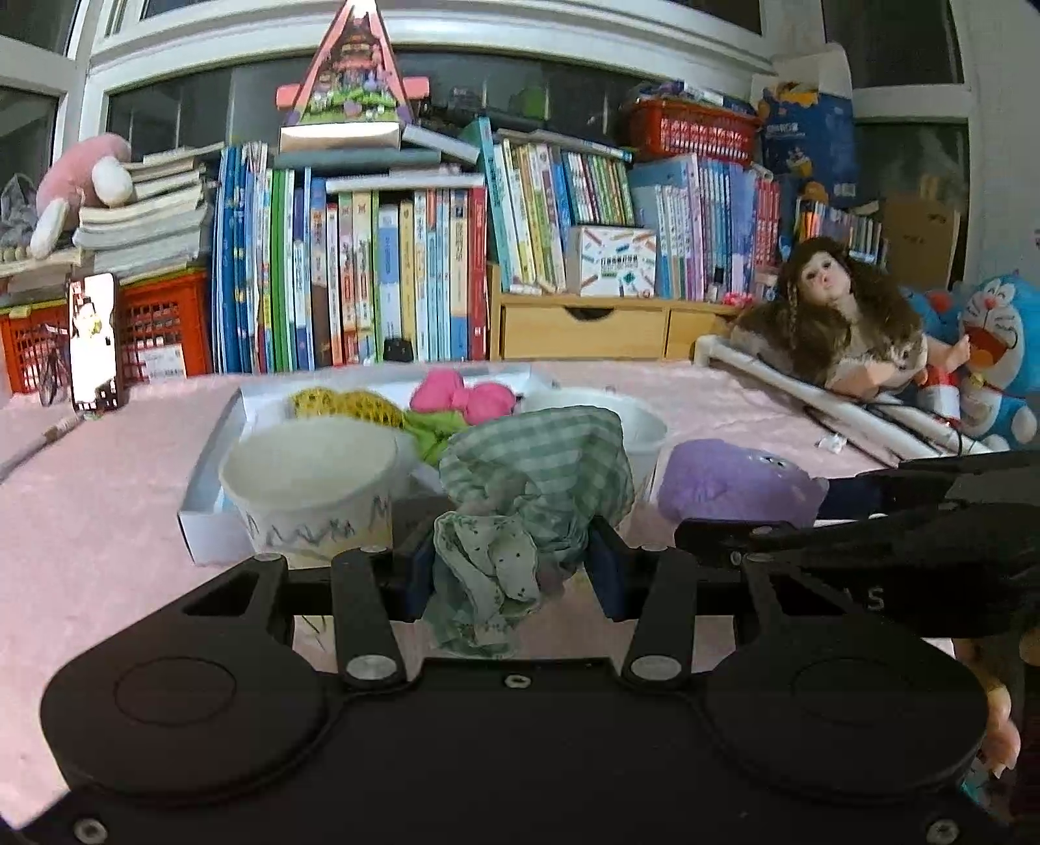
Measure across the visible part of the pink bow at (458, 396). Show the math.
Physical size ≈ 6.1 cm
Opposite edges: (418, 387), (512, 409)
Size in the image = √((512 - 418)² + (409 - 387)²) = 97 px
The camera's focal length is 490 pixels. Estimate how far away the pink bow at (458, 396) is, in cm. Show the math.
Depth = focal length × physical size / size in the image = 490 × 6.1 / 97 = 30.8 cm
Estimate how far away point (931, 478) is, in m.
0.146
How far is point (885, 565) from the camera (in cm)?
8.4
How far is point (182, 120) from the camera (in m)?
0.622
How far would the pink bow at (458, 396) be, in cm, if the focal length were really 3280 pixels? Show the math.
Depth = focal length × physical size / size in the image = 3280 × 6.1 / 97 = 206.3 cm
